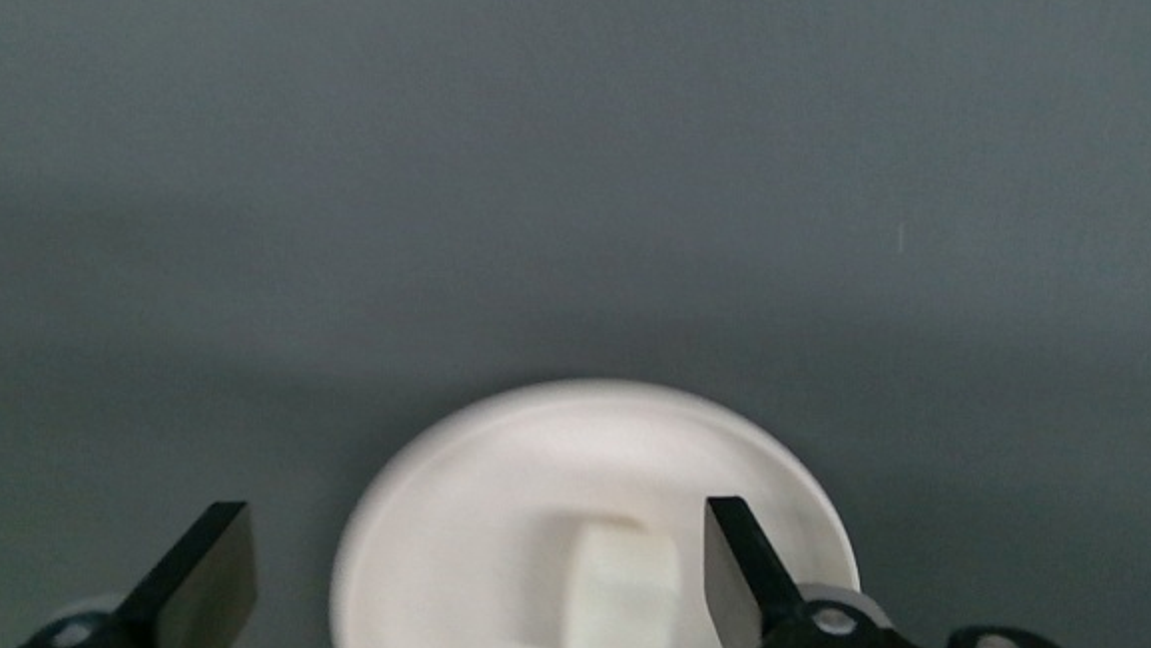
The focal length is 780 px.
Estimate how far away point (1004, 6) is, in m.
0.268
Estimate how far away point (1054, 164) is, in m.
0.281
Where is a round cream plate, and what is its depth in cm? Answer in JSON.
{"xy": [467, 567], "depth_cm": 30.5}
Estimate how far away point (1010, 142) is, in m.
0.279
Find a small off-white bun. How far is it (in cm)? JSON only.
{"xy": [619, 611], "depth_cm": 30.4}
